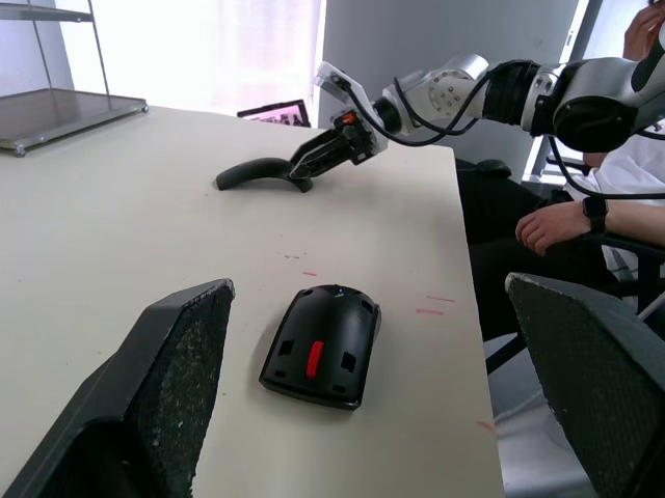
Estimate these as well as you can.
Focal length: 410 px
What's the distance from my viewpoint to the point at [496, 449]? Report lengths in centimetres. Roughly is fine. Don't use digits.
Twenty-one centimetres.

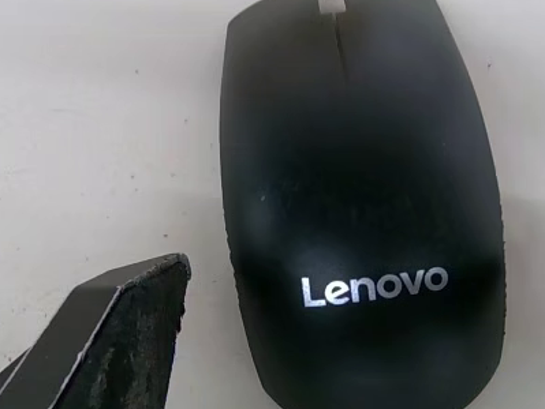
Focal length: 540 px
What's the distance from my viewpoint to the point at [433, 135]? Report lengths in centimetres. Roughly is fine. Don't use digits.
Ten centimetres.

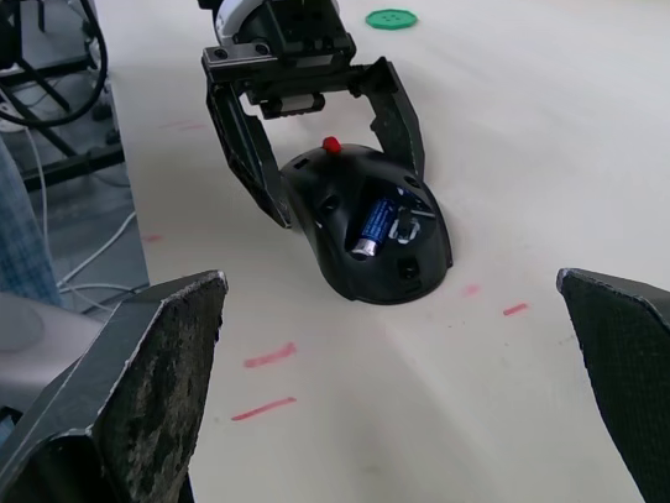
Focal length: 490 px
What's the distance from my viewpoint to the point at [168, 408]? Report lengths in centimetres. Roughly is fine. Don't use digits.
Seven centimetres.

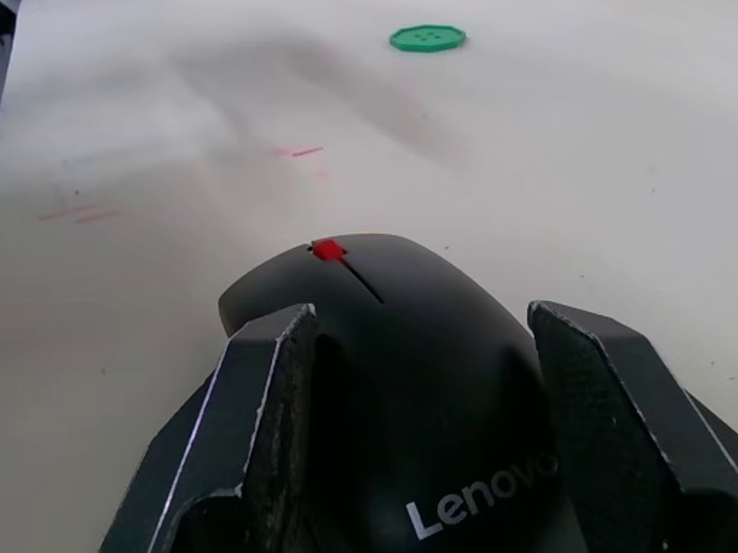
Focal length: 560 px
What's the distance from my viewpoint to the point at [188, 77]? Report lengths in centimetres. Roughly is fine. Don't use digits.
Thirty-two centimetres.

